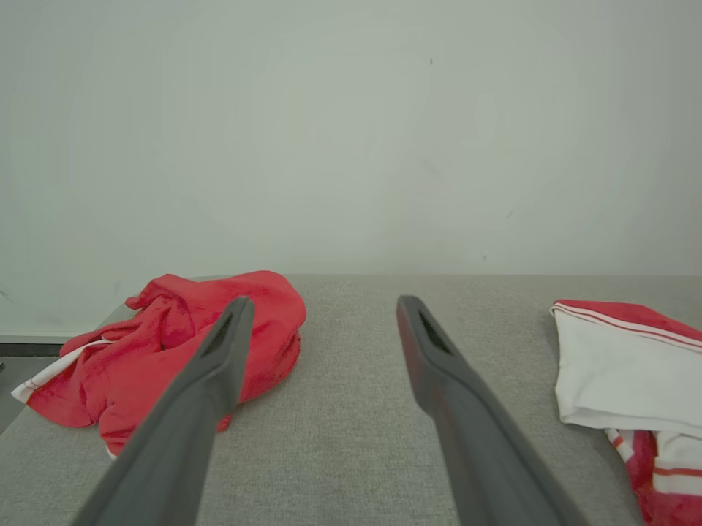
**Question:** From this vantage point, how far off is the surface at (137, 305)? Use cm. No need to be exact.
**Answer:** roughly 35 cm

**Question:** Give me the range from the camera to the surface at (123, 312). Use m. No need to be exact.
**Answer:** roughly 0.37 m

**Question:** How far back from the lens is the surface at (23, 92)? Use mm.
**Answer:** roughly 514 mm

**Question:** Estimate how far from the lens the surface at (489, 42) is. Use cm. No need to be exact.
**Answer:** roughly 54 cm

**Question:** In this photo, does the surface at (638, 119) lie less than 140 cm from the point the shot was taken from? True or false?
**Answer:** true

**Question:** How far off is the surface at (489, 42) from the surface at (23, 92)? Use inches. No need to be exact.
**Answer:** roughly 29 in

